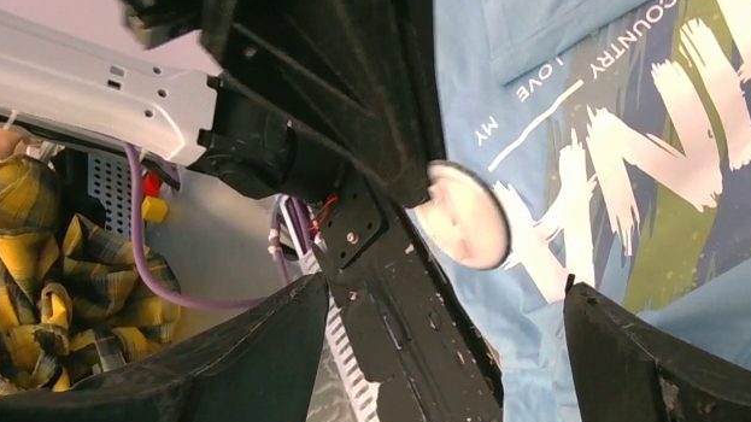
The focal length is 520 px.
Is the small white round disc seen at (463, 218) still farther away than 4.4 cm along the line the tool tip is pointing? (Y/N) N
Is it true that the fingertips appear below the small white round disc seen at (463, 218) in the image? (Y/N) Y
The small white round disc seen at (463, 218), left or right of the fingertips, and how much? Right by 0.6 cm
